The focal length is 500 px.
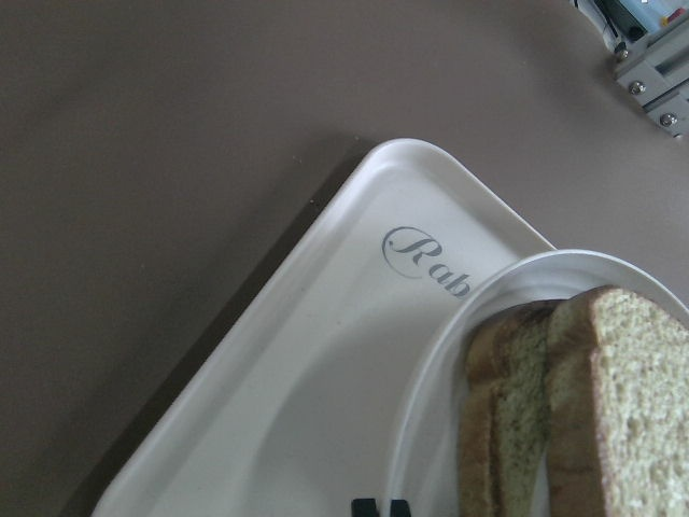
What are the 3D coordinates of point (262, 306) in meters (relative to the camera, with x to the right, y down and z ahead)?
(-0.030, 0.016, 0.183)

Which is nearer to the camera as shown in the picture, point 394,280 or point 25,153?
point 25,153

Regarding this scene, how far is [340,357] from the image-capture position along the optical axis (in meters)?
0.198

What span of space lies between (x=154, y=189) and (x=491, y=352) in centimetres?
13.7

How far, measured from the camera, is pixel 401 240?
228 millimetres

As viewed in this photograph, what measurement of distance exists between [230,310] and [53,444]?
0.227 ft

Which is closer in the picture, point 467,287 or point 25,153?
point 25,153

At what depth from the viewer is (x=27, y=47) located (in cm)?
18.7

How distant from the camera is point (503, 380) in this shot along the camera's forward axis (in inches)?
6.46

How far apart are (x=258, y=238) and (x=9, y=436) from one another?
0.342ft

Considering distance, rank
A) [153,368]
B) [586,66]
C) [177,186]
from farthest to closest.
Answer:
1. [586,66]
2. [177,186]
3. [153,368]

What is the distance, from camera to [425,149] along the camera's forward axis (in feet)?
0.773

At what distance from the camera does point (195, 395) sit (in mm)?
164

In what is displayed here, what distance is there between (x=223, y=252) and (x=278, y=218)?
0.092ft

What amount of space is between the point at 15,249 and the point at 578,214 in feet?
0.898

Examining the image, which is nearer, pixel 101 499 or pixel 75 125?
pixel 101 499

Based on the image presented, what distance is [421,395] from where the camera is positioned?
0.188 metres

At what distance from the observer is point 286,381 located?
18.6 cm

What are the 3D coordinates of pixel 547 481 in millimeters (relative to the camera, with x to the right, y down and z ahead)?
(59, 64, 146)

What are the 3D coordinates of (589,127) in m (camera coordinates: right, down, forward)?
(0.156, -0.086, 0.320)

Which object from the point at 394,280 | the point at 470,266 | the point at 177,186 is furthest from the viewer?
the point at 470,266

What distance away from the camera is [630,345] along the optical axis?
15.6 centimetres

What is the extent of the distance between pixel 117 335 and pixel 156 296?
0.018 meters
